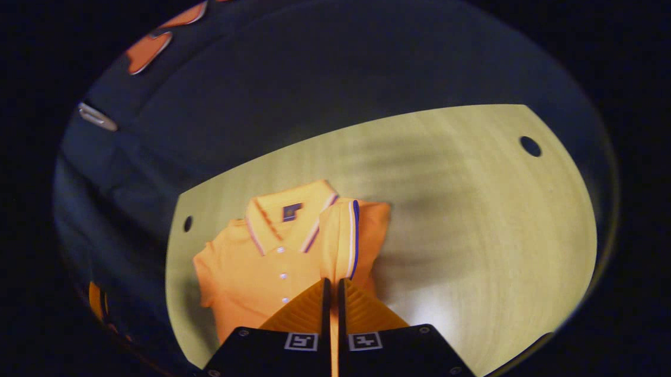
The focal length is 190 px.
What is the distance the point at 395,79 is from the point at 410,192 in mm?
216

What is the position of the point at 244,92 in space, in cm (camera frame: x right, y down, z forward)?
(-14.4, -18.2, 24.8)

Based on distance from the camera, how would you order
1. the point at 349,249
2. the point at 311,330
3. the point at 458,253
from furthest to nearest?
the point at 458,253
the point at 349,249
the point at 311,330

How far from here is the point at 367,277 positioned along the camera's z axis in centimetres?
21.0

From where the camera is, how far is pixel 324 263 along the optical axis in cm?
15.2

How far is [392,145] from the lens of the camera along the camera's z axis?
12.80 inches

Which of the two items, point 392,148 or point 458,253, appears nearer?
point 458,253

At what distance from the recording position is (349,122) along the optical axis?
0.37 m

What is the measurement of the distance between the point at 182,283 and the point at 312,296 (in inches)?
19.36

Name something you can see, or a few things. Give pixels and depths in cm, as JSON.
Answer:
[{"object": "wooden table", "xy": [483, 233], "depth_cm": 19.4}, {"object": "striped collar", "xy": [287, 212], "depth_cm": 31.6}, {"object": "orange polo shirt", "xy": [246, 268], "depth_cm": 28.7}]

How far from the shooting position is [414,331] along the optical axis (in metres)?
0.06

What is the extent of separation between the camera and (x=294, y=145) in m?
0.41

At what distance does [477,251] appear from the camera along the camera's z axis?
0.19 metres

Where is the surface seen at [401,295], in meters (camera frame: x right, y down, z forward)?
(0.084, 0.149, 0.191)

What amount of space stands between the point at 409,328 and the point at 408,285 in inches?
6.37

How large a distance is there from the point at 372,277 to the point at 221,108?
389 mm

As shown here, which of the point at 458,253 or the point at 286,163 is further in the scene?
the point at 286,163

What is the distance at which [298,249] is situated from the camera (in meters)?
0.27
